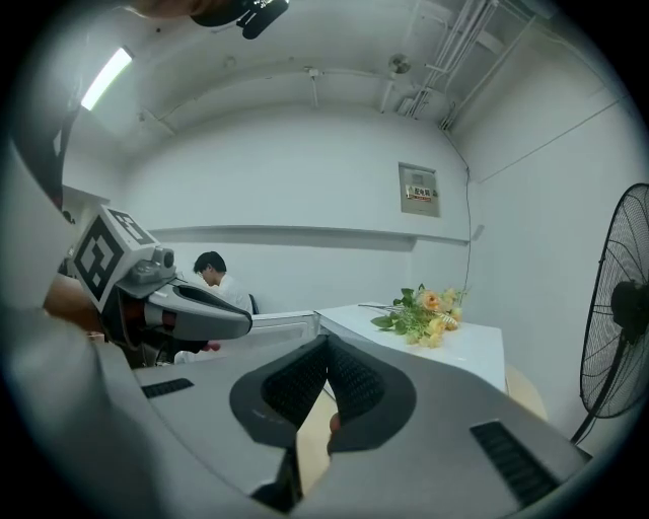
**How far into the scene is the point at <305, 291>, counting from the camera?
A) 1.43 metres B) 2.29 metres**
A

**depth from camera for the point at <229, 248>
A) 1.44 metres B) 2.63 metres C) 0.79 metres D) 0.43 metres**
A

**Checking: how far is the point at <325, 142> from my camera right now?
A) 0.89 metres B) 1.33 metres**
B

